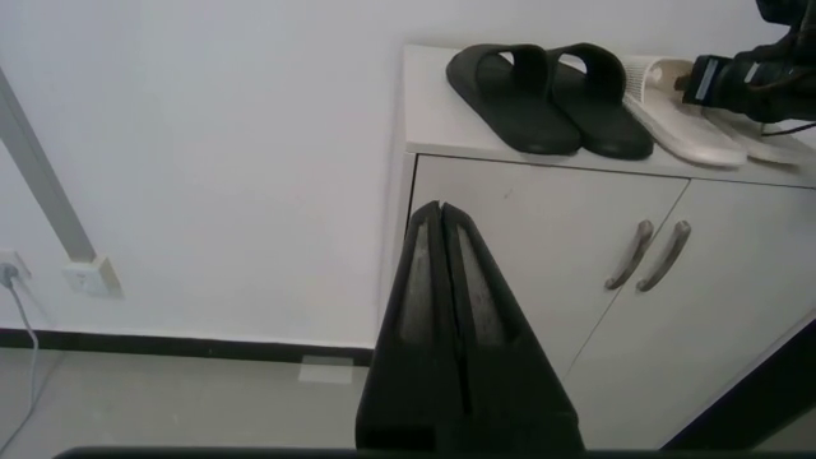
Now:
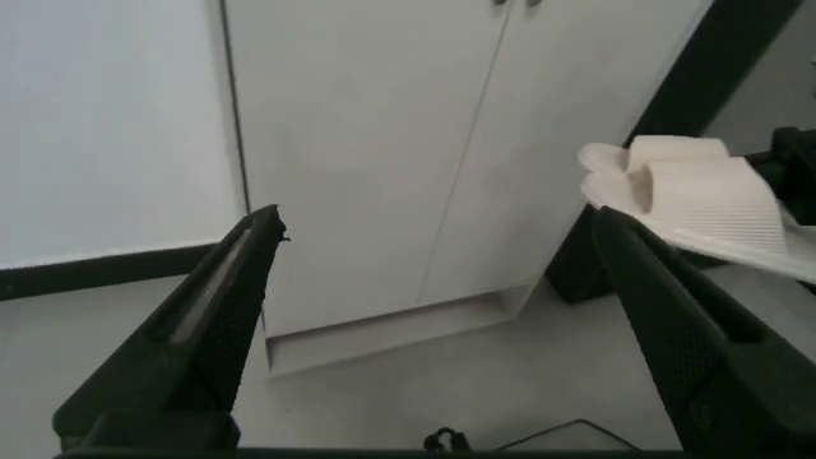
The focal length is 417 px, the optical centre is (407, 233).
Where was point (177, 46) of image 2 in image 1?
[373, 220]
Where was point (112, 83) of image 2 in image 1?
[325, 236]
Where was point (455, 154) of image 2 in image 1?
[563, 374]
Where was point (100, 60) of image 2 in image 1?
[322, 223]
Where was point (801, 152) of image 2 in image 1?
out of view
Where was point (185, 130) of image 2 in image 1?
[361, 269]
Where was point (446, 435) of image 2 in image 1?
out of view
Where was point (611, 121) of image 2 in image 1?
[724, 373]
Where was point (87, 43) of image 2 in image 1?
[318, 214]
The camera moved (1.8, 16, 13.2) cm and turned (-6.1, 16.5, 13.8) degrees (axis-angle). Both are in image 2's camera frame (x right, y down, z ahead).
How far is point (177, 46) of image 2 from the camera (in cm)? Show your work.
Same point in image 1: (373, 220)
Lens distortion: small
Corrected for the turn = (373, 220) rotated by (6.1, -16.5, -13.8) degrees = (238, 197)
Shift in y = 197 - 46 = 151 px
Pixels from centre = 197 - 233 = -36 px
Depth = (focal length × move down - pixels from centre × move ahead) / shift = (417 × 16 - (-36) × 13.2) / 151 = (6672 - (-475.2)) / 151 = 7147.2 / 151 = 47.3 cm
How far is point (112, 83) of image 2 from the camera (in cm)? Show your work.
Same point in image 1: (325, 236)
Lens distortion: small
Corrected for the turn = (325, 236) rotated by (6.1, -16.5, -13.8) degrees = (187, 227)
Shift in y = 227 - 83 = 144 px
Pixels from centre = 227 - 233 = -6 px
Depth = (focal length × move down - pixels from centre × move ahead) / shift = (417 × 16 - (-6) × 13.2) / 144 = (6672 - (-79.2)) / 144 = 6751.2 / 144 = 46.9 cm
